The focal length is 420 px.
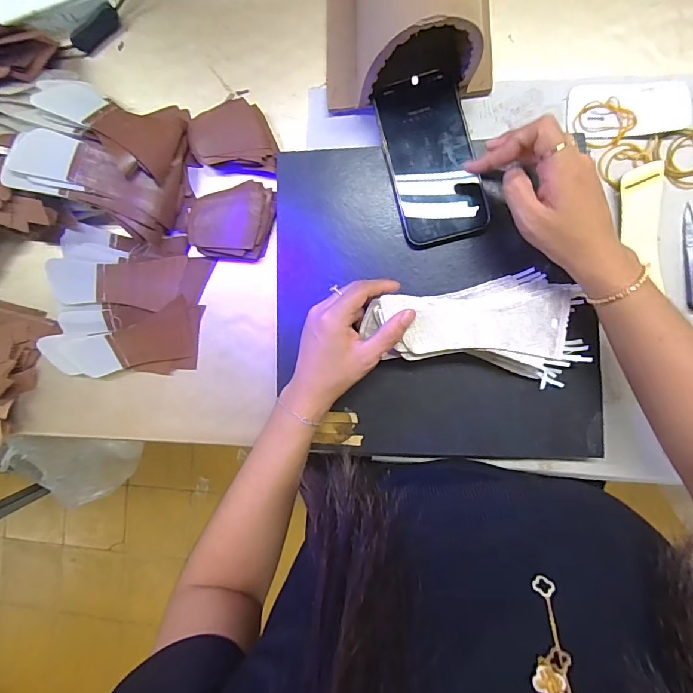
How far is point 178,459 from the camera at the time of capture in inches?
48.46

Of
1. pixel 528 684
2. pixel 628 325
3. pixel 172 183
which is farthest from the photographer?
pixel 172 183

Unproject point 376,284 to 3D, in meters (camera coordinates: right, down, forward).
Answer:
(0.026, -0.056, 0.364)

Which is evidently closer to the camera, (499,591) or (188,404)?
(499,591)

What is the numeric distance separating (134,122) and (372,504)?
16.94 inches

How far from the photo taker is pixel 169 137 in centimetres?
41.2

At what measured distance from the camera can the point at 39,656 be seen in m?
1.37

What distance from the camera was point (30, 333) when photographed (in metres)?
0.46

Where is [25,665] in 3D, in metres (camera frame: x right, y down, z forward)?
(-1.027, 1.010, 1.384)

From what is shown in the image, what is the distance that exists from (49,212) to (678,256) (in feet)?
2.08

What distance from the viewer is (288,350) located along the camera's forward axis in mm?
427

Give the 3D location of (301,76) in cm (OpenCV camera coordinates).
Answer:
(-4.8, -29.4, 42.7)

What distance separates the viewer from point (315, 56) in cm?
42.2

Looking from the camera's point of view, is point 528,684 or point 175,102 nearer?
point 528,684

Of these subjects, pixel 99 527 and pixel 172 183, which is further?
pixel 99 527

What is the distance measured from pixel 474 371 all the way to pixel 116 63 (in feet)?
1.70

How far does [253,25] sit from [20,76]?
25.5 cm

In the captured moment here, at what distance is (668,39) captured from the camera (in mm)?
393

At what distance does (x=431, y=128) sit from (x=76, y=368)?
452mm

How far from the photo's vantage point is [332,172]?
0.42 meters

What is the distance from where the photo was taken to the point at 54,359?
0.45 m

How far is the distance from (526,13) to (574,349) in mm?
342

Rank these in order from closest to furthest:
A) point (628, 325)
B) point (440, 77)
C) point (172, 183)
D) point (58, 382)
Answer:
1. point (628, 325)
2. point (440, 77)
3. point (172, 183)
4. point (58, 382)
